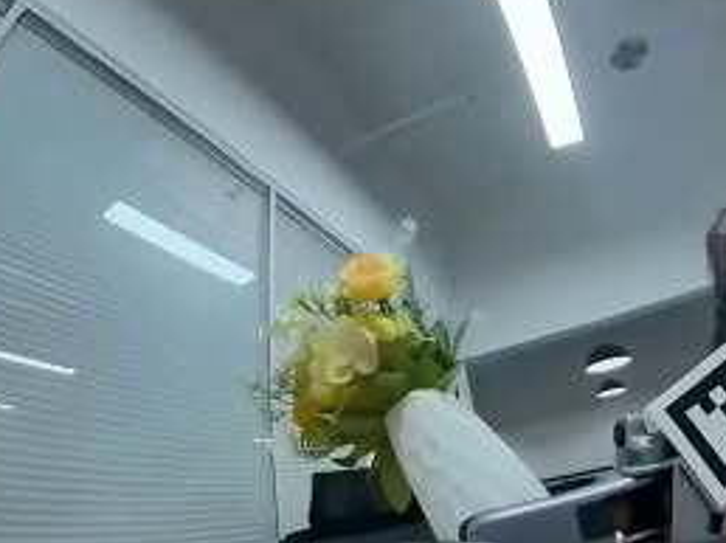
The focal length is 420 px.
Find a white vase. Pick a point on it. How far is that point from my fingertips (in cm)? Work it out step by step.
Where the fingertips would meet: at (450, 519), depth: about 11.0 cm
White vase: at (457, 462), depth: about 23.7 cm
Forward = object depth - fingertip depth = 23.7 - 11.0 = 12.7 cm
Right of the fingertips: about 1.3 cm
Down from the fingertips: about 2.6 cm
Straight-line distance = sqrt(forward^2 + right^2 + down^2) = sqrt(12.7^2 + 1.3^2 + 2.6^2) = 13.0 cm
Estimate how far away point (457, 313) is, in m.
3.540
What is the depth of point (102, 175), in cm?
94.4
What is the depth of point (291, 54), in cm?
214.2
